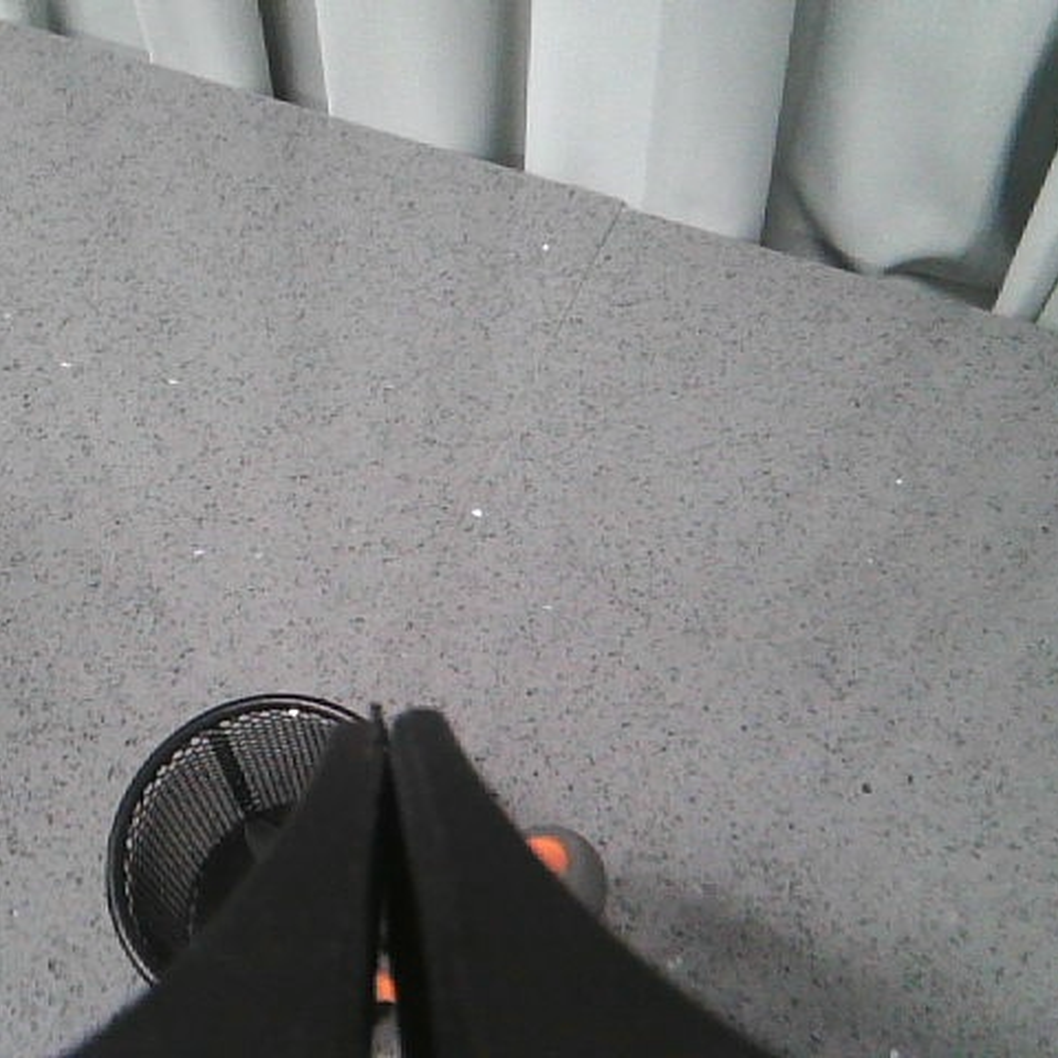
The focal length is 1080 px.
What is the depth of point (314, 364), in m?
0.512
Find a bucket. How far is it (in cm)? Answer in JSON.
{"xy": [210, 834], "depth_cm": 37.6}
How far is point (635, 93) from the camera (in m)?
0.517
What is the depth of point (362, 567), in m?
0.451
